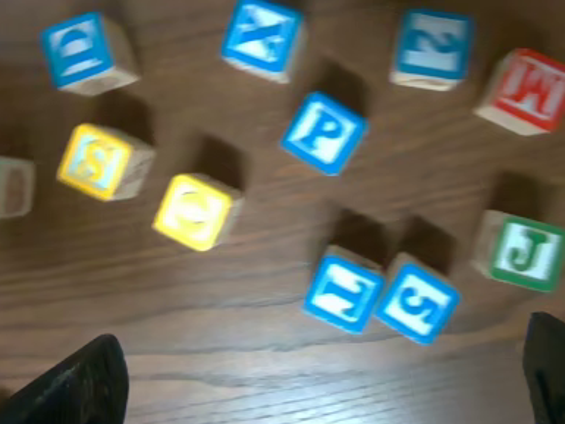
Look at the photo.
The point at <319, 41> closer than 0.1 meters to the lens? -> No.
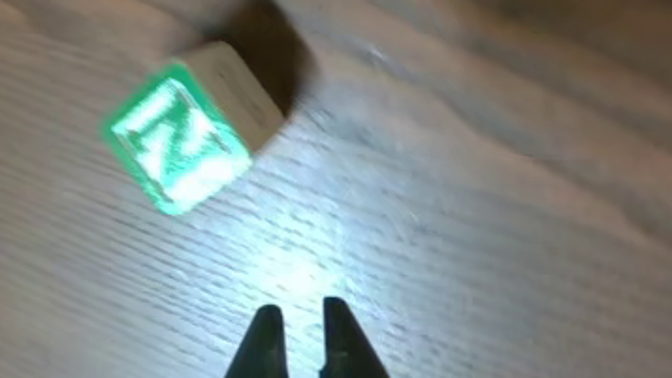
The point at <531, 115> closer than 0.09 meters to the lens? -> No.
